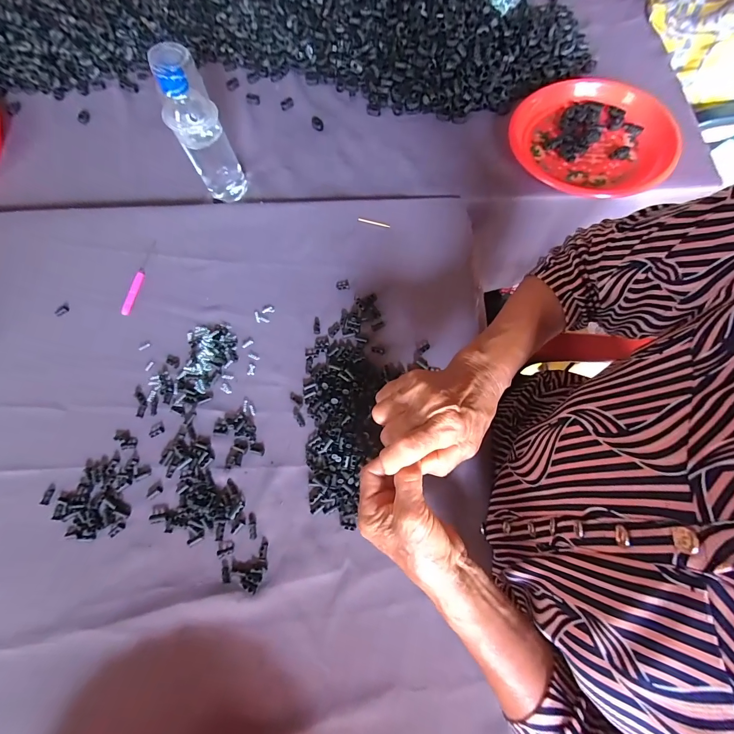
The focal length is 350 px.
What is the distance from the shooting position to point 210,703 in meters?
0.324

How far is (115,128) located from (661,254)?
2.616ft

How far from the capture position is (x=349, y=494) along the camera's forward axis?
1.231 feet

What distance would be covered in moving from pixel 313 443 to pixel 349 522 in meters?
0.092

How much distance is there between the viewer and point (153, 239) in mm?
505

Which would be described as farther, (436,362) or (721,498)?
(436,362)

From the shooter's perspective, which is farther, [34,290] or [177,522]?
[34,290]

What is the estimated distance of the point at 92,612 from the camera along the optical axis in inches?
14.03

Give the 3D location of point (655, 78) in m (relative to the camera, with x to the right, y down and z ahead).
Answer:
(0.517, -0.516, 0.634)

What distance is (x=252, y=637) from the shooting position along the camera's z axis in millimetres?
341

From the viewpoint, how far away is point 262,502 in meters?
0.385

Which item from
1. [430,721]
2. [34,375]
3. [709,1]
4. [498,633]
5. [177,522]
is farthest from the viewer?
[709,1]

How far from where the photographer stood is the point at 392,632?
13.53 inches

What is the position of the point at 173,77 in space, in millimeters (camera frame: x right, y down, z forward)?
(-210, -315, 385)

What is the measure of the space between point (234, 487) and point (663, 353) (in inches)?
15.69

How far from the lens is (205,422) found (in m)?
0.416

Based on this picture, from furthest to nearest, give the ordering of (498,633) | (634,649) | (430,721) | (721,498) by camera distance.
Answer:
1. (430,721)
2. (498,633)
3. (634,649)
4. (721,498)

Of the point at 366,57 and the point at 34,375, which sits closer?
the point at 34,375

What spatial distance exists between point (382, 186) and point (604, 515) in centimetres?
50.7

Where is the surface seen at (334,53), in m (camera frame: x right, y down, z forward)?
(-0.058, -0.554, 0.625)

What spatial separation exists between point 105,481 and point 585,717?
0.486 metres

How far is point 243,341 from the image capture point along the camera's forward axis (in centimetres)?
44.9

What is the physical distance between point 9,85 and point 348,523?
97.0 centimetres
